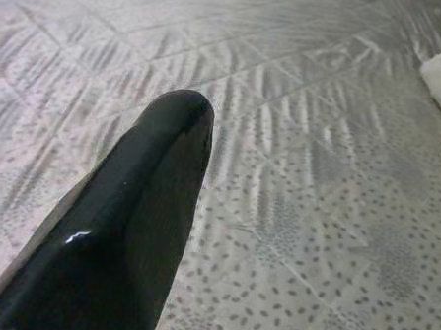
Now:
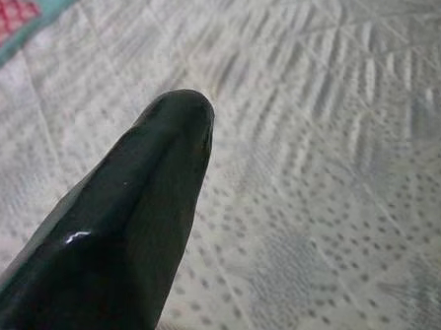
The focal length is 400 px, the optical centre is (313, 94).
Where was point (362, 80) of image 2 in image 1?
[259, 129]
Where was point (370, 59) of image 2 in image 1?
[265, 105]
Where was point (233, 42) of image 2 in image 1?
[113, 107]
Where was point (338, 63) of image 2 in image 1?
[233, 114]
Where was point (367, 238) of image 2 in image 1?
[278, 306]
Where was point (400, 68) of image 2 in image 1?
[296, 111]
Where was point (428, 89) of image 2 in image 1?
[326, 128]
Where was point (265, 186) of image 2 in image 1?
hidden
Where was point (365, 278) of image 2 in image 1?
out of view
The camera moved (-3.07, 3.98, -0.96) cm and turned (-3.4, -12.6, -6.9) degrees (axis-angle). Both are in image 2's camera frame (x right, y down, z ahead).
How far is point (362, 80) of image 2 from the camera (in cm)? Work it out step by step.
Same point in image 1: (259, 129)
Lens distortion: small
Corrected for the turn = (259, 129) rotated by (3.4, 12.6, 6.9) degrees = (345, 104)
Disparity in y = 104 - 80 = 24 px
Pixels from centre = 104 - 94 = 10 px
Depth = (focal length * move down - pixels from centre * move ahead) / disparity = (400 * 3.98 - 10 * (-0.96)) / 24 = (1592 - (-9.6)) / 24 = 1601.6 / 24 = 66.7 cm
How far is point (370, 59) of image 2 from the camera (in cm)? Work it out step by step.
Same point in image 1: (265, 105)
Lens distortion: small
Corrected for the turn = (265, 105) rotated by (3.4, 12.6, 6.9) degrees = (354, 81)
Disparity in y = 81 - 59 = 22 px
Pixels from centre = 81 - 94 = -13 px
Depth = (focal length * move down - pixels from centre * move ahead) / disparity = (400 * 3.98 - (-13) * (-0.96)) / 22 = (1592 - 12.48) / 22 = 1579.52 / 22 = 71.8 cm
